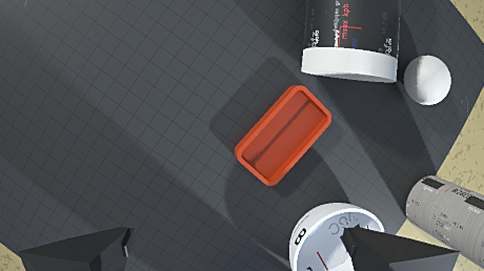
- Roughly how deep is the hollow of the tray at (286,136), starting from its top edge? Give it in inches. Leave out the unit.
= 0.4
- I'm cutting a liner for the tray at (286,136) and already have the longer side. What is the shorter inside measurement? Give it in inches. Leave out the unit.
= 1.4
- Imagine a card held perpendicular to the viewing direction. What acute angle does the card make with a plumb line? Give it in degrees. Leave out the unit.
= 77
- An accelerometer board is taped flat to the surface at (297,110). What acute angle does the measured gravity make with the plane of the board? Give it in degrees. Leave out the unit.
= 90
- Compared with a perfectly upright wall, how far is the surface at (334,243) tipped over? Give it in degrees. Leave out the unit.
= 90
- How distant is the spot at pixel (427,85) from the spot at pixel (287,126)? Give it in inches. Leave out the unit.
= 4.7
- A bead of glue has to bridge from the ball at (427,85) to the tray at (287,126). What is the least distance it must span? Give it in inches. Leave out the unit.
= 2.9
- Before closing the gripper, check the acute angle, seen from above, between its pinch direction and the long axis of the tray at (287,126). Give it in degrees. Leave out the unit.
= 47
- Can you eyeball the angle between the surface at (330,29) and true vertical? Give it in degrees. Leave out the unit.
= 39
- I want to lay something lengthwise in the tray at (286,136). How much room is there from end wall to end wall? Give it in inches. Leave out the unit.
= 2.7
